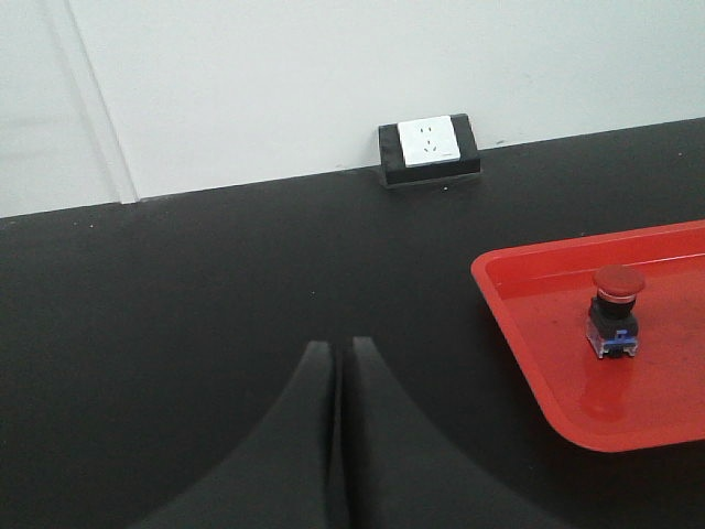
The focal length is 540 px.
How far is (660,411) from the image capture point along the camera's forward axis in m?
0.410

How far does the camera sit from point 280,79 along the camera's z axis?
84.0 centimetres

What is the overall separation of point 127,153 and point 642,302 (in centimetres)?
75.9

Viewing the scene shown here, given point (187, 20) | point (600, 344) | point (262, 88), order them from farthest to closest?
point (262, 88), point (187, 20), point (600, 344)

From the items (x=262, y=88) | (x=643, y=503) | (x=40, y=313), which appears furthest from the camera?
(x=262, y=88)

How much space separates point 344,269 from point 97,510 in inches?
13.64

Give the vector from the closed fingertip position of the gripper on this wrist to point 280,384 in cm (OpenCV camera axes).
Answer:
(-5.6, 10.1, 37.5)

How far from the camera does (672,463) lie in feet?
1.236

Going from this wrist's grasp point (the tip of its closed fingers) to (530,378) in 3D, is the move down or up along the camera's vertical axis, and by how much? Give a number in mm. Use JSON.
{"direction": "down", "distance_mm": 75}

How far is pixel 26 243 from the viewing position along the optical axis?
829 millimetres

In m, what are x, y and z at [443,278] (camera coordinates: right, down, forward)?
(0.113, 0.042, 0.603)

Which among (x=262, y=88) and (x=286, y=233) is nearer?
(x=286, y=233)

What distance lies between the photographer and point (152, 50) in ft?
2.654

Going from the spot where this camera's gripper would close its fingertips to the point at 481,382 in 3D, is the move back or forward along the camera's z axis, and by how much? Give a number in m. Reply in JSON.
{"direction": "forward", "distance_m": 0.343}

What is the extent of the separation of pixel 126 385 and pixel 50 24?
0.563m

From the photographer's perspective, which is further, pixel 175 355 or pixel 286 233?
pixel 286 233

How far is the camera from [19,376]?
1.822ft

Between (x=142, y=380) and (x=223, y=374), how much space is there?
79 mm

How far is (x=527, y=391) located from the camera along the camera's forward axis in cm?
44.8

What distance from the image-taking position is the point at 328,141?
0.893 m

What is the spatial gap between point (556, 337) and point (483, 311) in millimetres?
75

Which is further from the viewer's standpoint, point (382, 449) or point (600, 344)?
point (600, 344)

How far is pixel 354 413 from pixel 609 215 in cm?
67.2

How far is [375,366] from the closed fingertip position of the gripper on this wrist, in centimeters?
2.0

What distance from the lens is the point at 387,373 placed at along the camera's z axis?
96mm

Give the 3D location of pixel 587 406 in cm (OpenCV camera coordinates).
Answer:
(19.0, 12.8, 42.3)

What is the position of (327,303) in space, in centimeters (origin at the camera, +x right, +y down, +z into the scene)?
(-1.5, 6.9, 59.4)
